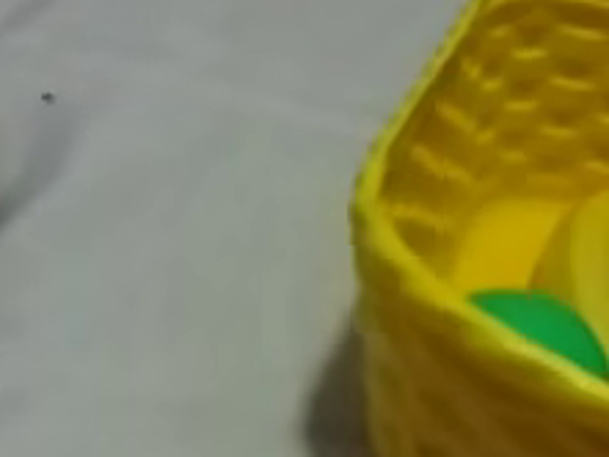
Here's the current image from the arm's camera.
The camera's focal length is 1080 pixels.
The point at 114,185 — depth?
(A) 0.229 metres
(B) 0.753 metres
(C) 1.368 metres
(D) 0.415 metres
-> (D)
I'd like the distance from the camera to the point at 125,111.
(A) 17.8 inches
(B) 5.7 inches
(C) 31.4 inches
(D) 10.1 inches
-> (A)
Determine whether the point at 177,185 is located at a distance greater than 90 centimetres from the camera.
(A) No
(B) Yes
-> (A)
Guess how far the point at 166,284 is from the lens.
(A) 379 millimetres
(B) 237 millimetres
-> (A)
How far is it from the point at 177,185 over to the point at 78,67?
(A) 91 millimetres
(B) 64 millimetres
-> (A)
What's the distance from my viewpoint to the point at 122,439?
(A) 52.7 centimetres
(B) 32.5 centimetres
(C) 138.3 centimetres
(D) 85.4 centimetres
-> (B)
